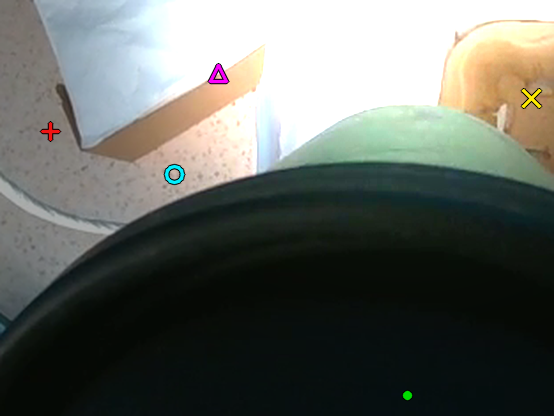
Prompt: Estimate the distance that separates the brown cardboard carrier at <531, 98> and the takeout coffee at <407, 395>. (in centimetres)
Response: 40.8 centimetres

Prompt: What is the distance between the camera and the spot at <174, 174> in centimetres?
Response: 54.5 centimetres

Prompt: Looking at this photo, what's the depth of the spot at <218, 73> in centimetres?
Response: 47.1 centimetres

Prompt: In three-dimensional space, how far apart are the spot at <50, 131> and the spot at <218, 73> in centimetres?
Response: 19.6 centimetres

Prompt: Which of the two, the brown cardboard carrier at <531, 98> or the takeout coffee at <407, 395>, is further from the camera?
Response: The brown cardboard carrier

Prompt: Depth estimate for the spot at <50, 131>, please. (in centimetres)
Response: 59.7 centimetres

